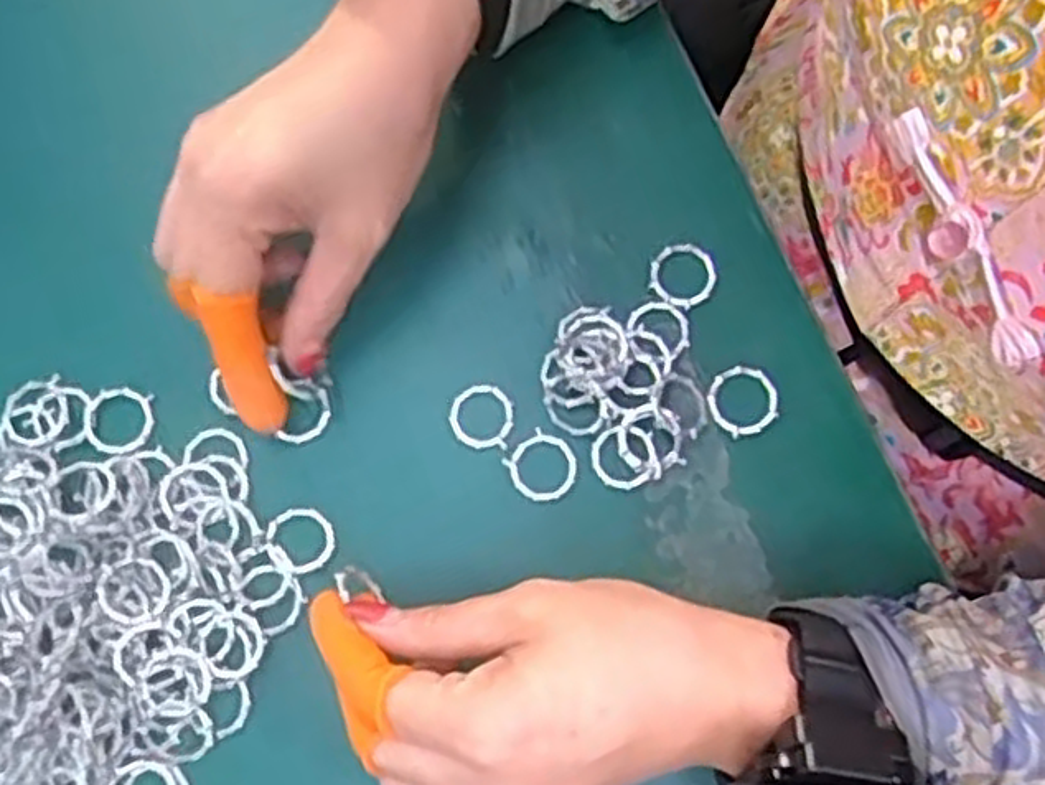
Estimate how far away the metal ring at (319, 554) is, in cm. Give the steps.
Endpoints: (281, 513), (322, 568)
True size: about 2.4 cm
Size in pixels = sqrt((322 - 281)^2 + (568 - 513)^2) = 69 px
Focal length: about 1050 px
Depth = focal length * true size / size in pixels = 1050 * 2.4 / 69 = 36.5 cm
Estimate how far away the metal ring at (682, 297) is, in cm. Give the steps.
Endpoints: (649, 276), (717, 276)
True size: about 2.5 cm
Size in pixels = 717 - 649 = 68 px
Depth = focal length * true size / size in pixels = 1050 * 2.5 / 68 = 38.6 cm
